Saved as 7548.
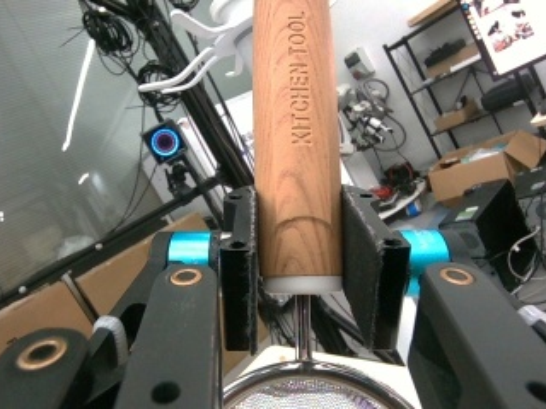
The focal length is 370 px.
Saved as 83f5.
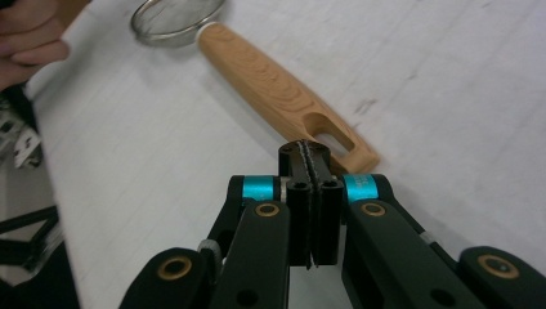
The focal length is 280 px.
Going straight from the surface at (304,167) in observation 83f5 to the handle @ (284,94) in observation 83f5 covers four centimetres.
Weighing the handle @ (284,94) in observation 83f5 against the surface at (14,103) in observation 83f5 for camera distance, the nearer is the handle @ (284,94) in observation 83f5.
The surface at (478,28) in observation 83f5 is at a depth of ten centimetres.
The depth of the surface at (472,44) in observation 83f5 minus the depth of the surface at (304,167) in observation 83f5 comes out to two centimetres.
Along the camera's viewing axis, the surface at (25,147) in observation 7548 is two hundred thirty-nine centimetres out.
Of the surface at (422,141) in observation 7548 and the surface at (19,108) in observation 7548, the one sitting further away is the surface at (422,141) in observation 7548.
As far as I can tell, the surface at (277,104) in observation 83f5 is eleven centimetres from the camera.
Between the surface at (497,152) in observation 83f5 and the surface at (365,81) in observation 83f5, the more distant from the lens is the surface at (365,81) in observation 83f5.
